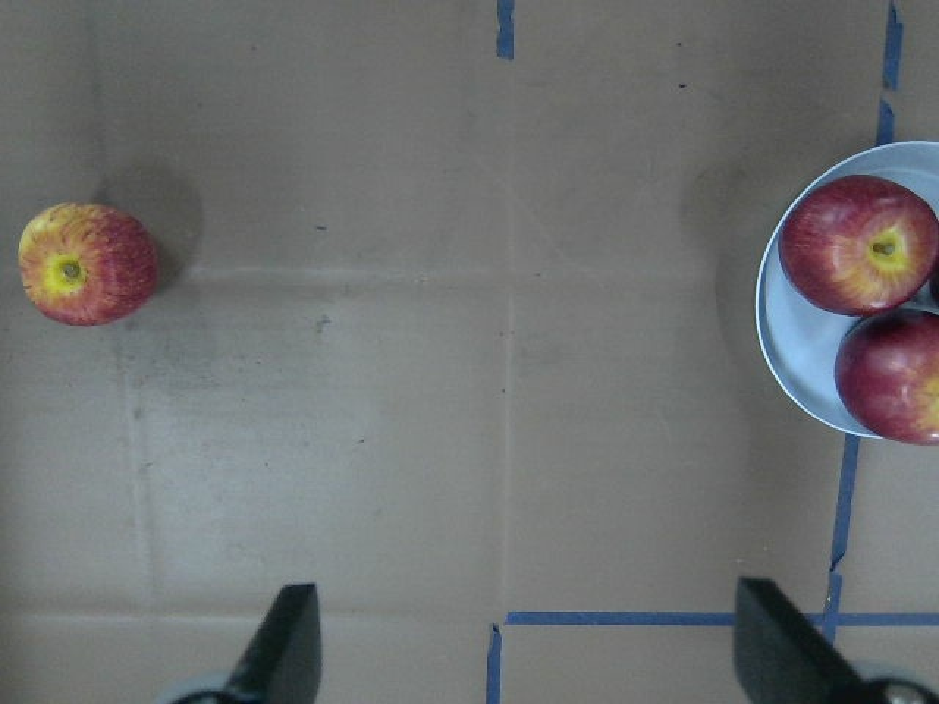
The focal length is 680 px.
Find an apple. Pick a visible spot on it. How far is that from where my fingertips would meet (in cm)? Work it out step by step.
Where the fingertips would meet: pixel (523, 599), depth ≈ 16.0 cm
Apple: pixel (85, 255), depth ≈ 37.4 cm
Ahead = object depth - fingertip depth = 37.4 - 16.0 = 21.4 cm
Right of the fingertips ≈ -22.4 cm
Down from the fingertips ≈ -11.2 cm
Total distance = √(ahead² + right² + down²) = √(21.4² + (-22.4)² + (-11.2)²) = 32.9 cm
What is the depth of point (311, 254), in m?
0.434
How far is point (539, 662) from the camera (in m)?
0.486
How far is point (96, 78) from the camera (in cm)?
41.5
